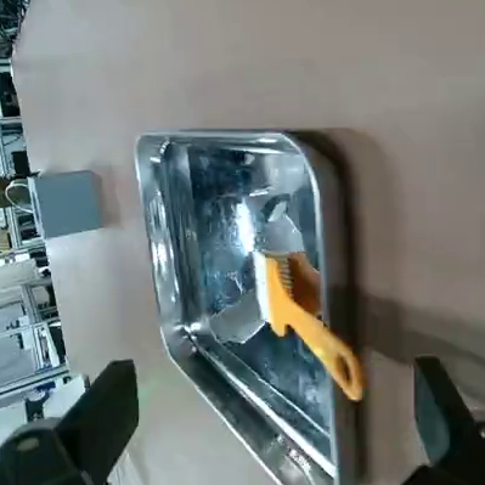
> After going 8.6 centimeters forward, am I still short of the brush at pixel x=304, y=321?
No.
